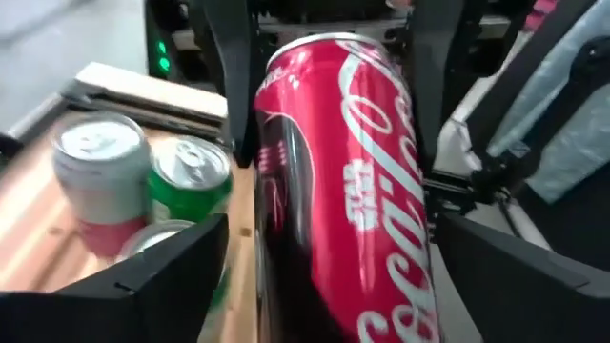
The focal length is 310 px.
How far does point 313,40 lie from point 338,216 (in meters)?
0.063

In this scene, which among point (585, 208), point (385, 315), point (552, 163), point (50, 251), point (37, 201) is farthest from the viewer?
point (552, 163)

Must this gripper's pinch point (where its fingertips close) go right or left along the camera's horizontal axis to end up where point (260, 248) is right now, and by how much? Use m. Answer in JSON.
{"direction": "left", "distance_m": 0.025}

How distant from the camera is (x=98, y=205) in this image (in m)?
0.227

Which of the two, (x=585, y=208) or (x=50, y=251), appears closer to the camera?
(x=50, y=251)

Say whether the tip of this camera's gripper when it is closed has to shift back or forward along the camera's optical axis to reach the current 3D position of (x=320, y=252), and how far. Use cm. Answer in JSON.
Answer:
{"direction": "back", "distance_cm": 2.1}

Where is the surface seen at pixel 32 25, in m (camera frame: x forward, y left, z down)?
(2.287, 2.052, -1.114)

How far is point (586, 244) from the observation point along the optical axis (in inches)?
70.68

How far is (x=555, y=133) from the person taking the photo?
66.8 cm

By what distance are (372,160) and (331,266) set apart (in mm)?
34

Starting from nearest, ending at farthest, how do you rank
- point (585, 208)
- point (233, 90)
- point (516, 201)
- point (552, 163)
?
point (233, 90), point (585, 208), point (552, 163), point (516, 201)

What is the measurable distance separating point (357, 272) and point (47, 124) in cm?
70.8

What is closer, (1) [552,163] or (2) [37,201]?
(2) [37,201]

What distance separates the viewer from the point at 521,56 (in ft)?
7.916

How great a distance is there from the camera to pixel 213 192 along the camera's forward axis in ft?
0.728

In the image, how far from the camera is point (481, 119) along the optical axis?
9.074 ft

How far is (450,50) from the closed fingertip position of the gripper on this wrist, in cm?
9.0

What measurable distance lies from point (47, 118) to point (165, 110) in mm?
210

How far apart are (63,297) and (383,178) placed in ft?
0.263

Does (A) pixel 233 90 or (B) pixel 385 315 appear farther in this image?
(A) pixel 233 90

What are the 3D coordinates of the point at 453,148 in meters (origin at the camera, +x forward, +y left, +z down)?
(2.752, -1.309, -0.232)

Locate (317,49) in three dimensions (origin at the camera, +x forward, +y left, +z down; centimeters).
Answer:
(10.6, -0.4, -4.3)

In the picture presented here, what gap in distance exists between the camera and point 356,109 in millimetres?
99

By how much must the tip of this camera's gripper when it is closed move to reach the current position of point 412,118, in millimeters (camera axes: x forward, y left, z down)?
(5, -29, -40)

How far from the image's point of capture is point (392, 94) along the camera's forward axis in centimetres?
10.6

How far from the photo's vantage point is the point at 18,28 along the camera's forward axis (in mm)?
2210

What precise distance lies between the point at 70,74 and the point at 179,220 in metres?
2.443
